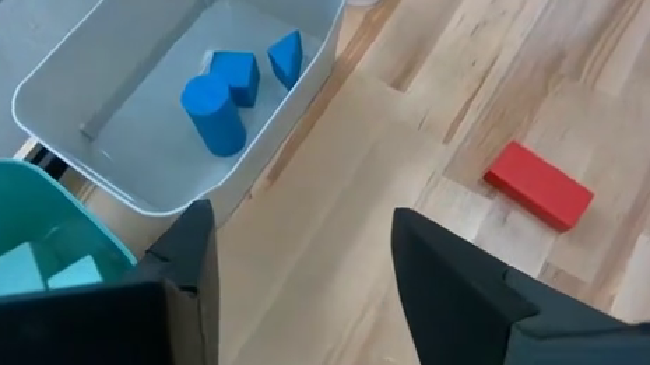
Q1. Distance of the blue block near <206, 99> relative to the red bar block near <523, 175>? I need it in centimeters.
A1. roughly 20.8 cm

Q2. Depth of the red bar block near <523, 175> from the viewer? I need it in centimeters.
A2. It's 29.2 cm away.

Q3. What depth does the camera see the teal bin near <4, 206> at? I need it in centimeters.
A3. It's about 27.7 cm away.

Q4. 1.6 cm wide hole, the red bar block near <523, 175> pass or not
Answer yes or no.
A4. no

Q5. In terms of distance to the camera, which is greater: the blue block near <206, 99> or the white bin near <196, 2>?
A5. Looks like the white bin.

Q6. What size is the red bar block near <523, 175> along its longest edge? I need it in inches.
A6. Around 2.3 in, longest side.

